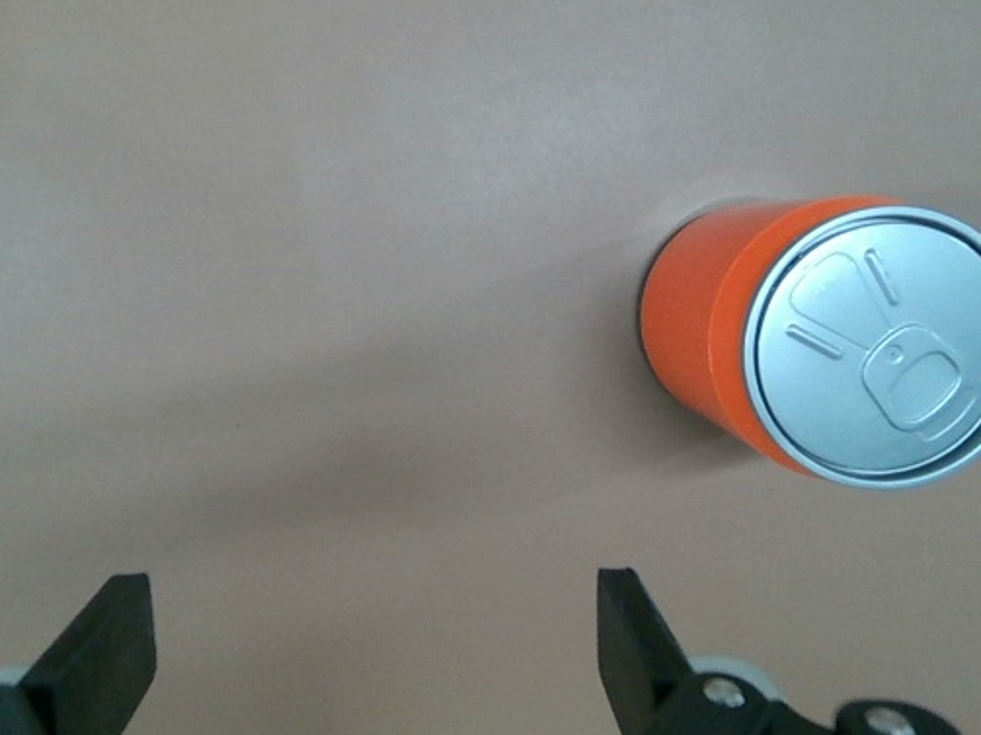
(1) Can you tell how far the can @ [847, 332] is from the camera? No need to be exact.
Solution: 431 millimetres
(2) In the wrist camera image, what side-to-side and up-down translation aligns the tool tip with the can @ [847, 332]? No need to be exact.
Solution: 256 millimetres right, 14 millimetres up
